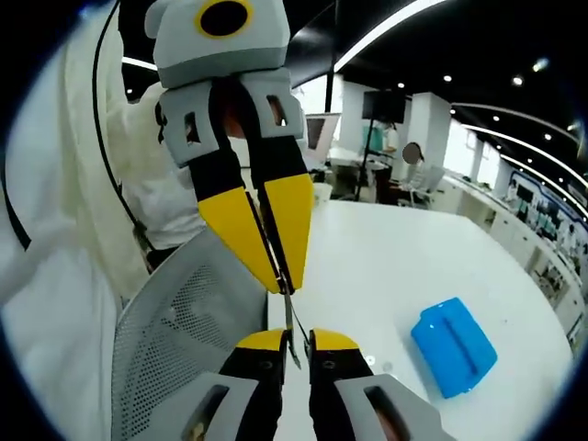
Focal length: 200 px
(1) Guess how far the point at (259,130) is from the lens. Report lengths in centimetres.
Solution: The camera is 8.1 centimetres from the point at (259,130).
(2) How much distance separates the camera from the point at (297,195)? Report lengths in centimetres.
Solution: 8.1 centimetres, roughly.
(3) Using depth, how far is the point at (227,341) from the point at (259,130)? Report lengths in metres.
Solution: Straight line: 0.254 metres.
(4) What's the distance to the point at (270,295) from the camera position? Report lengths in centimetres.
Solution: I'd estimate 33.4 centimetres.
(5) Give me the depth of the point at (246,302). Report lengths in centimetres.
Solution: The depth is 29.0 centimetres.
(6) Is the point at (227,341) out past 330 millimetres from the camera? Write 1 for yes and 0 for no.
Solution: 0
